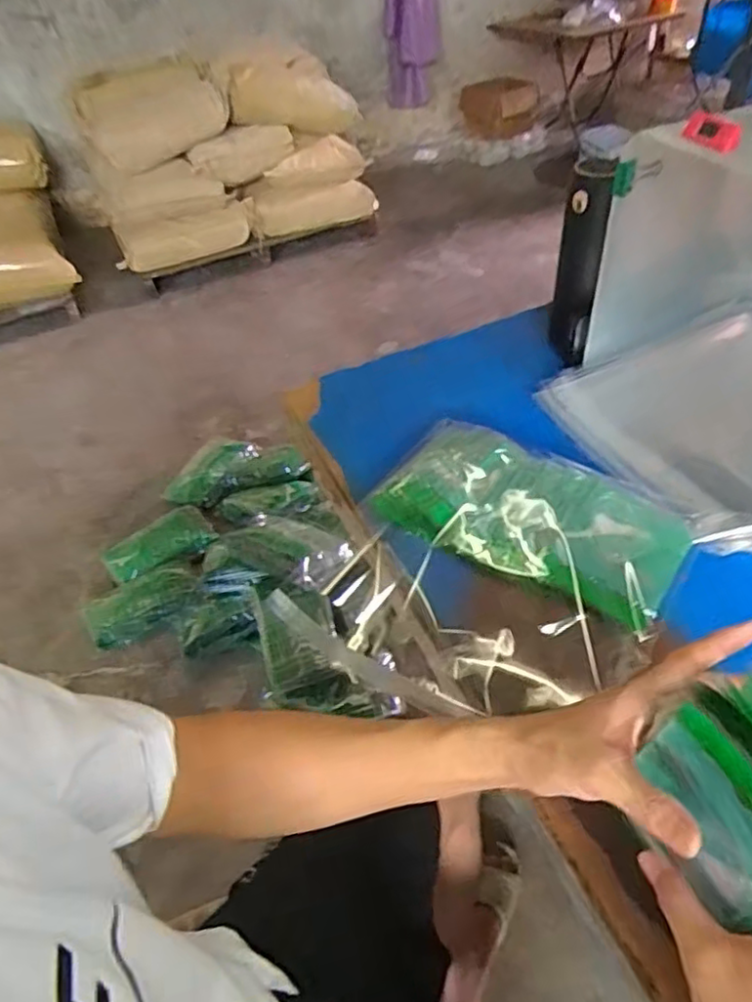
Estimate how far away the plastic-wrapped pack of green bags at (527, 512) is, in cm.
64.0
